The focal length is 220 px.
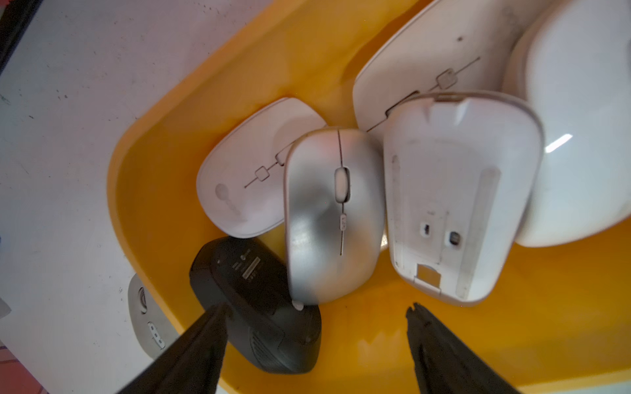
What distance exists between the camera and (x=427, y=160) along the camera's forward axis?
3.69 inches

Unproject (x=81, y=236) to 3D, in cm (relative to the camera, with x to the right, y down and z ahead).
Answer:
(-23.2, 4.0, 21.6)

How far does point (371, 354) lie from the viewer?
5.19 inches

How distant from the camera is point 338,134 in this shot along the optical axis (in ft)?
0.366

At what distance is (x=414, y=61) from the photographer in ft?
0.339

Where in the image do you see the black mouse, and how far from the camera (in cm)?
(260,307), 12.6 cm

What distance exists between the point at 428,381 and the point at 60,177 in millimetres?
307

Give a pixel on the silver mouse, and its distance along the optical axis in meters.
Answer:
[331, 210], 0.118 meters

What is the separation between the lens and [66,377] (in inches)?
11.94

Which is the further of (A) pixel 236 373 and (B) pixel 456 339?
(A) pixel 236 373

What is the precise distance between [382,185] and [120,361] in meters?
0.365

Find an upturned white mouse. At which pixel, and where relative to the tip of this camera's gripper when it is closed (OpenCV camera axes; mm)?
(457, 204), offset (59, -46, -3)

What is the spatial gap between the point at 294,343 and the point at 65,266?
27.7 centimetres

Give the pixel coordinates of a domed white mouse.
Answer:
(580, 137)

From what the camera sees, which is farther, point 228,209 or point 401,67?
point 228,209

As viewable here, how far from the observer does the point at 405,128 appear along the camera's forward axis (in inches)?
3.72

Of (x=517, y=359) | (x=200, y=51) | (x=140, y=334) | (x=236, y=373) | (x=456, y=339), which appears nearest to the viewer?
(x=456, y=339)

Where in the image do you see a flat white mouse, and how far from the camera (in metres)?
[245,171], 0.129 metres

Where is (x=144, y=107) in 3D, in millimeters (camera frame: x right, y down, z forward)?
(-128, -60, 163)

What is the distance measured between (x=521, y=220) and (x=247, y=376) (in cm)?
15.8

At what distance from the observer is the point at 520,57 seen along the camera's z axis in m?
0.085

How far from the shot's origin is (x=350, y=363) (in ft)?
0.437
